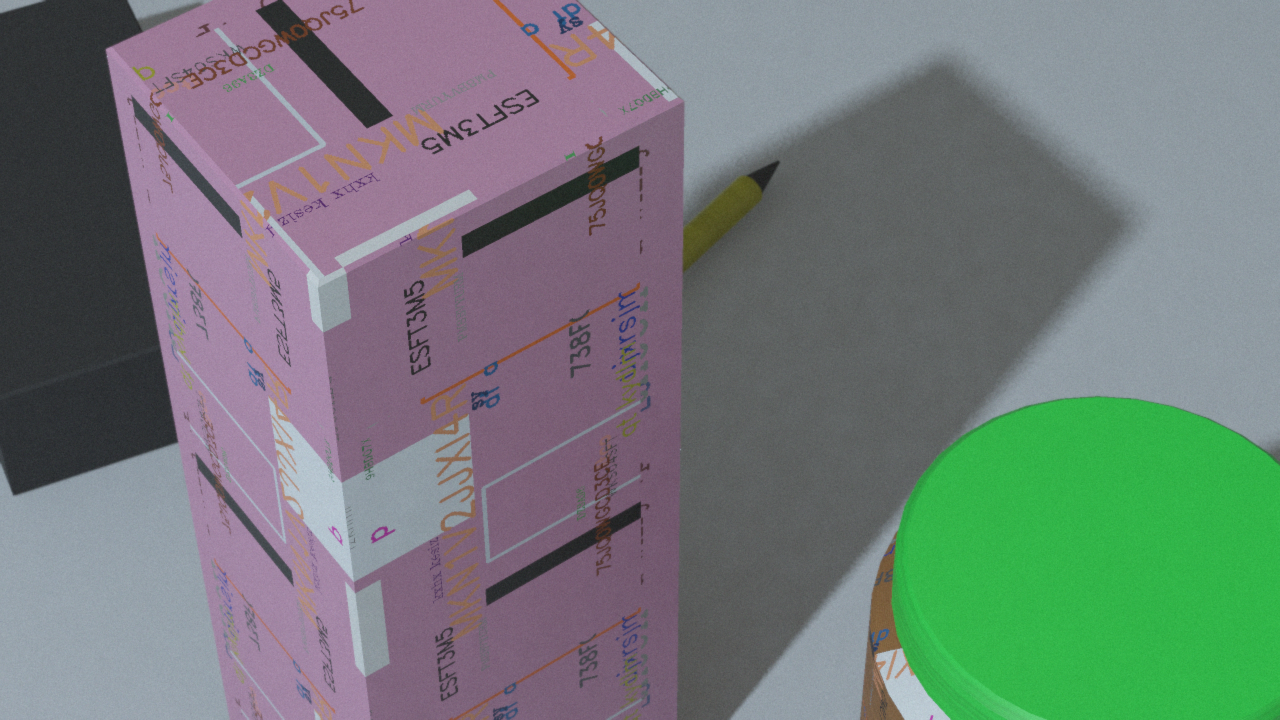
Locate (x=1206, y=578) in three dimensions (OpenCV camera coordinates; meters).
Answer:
(0.099, 0.038, 0.526)

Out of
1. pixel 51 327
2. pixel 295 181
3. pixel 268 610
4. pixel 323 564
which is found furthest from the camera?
pixel 51 327

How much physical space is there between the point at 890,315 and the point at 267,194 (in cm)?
29.9

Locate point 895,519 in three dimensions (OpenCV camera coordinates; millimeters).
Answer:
(62, 39, 727)

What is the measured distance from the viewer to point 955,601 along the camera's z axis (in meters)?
0.52

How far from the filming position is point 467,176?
0.50 m

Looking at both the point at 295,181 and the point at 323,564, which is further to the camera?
the point at 323,564

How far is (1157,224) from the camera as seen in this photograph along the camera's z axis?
792 millimetres

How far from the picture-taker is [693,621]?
0.71m

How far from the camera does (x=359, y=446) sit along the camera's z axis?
523mm

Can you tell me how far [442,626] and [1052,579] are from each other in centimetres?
12.2

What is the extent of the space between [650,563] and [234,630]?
95 millimetres

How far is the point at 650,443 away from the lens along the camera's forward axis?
58.0 centimetres

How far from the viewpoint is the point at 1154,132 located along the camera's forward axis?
32.08 inches

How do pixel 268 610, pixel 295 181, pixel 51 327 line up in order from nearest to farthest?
1. pixel 295 181
2. pixel 268 610
3. pixel 51 327

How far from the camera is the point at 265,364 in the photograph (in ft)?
1.75

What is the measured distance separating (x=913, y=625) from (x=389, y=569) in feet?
0.33

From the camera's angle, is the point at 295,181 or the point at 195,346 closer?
the point at 295,181

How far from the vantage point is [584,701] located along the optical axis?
0.63 m

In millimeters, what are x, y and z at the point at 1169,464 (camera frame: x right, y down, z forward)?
(96, 19, 543)

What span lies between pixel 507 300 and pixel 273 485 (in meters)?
0.07

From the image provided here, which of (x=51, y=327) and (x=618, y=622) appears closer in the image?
(x=618, y=622)

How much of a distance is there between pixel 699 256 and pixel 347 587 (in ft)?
0.81
